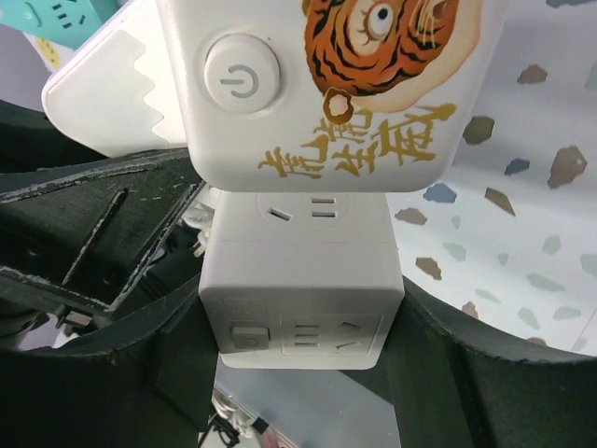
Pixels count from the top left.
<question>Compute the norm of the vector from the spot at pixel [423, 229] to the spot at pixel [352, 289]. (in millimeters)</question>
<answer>From the spot at pixel [423, 229] to the spot at pixel [352, 289] it is 136 millimeters.</answer>
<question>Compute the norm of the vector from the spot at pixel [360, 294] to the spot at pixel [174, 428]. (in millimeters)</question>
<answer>From the spot at pixel [360, 294] to the spot at pixel [174, 428] it is 59 millimeters.</answer>
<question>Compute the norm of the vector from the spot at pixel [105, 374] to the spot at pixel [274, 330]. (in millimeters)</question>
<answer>From the spot at pixel [105, 374] to the spot at pixel [274, 330] it is 60 millimeters.</answer>
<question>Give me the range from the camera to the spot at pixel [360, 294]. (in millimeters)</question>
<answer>The camera is separated from the spot at pixel [360, 294] by 103 millimeters.</answer>
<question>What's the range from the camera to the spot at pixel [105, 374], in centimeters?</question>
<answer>The distance between the lens and the spot at pixel [105, 374] is 6.0 centimeters.</answer>
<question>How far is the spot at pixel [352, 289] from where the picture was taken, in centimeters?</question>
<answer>The distance between the lens and the spot at pixel [352, 289] is 10.1 centimeters.</answer>
